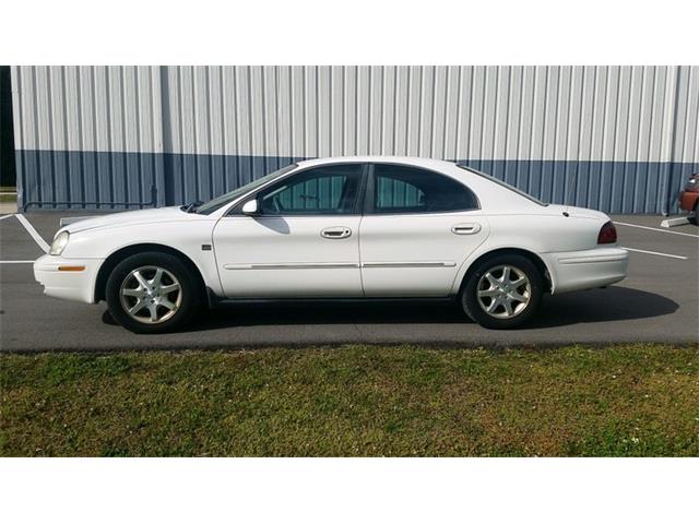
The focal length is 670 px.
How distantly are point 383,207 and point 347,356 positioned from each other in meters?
1.43

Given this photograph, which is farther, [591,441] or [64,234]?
[64,234]

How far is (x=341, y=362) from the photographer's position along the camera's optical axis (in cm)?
484

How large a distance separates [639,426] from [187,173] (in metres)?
12.3

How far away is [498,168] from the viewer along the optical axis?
14922 millimetres

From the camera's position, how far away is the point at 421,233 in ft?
18.5

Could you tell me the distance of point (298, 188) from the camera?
5.71 meters

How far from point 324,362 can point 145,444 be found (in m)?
1.52

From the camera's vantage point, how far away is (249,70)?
563 inches

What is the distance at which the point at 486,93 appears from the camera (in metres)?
14.6

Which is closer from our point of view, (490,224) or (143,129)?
(490,224)

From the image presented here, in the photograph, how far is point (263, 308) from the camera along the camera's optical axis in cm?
652

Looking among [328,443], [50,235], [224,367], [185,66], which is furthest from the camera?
[185,66]

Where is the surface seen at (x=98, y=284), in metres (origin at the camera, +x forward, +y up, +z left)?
(5.54, -0.19, 2.07)

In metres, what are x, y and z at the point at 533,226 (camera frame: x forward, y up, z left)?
(5.73, 0.30, -1.58)

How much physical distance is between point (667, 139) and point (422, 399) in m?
13.1

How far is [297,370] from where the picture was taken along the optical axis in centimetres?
470

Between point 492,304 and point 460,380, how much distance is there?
53.4 inches

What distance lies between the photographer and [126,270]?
5.47 m

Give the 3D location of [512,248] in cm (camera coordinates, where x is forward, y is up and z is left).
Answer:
(574, 12, -140)

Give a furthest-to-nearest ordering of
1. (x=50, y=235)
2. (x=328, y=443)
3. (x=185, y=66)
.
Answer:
(x=185, y=66) → (x=50, y=235) → (x=328, y=443)

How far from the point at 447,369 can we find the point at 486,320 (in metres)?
1.15
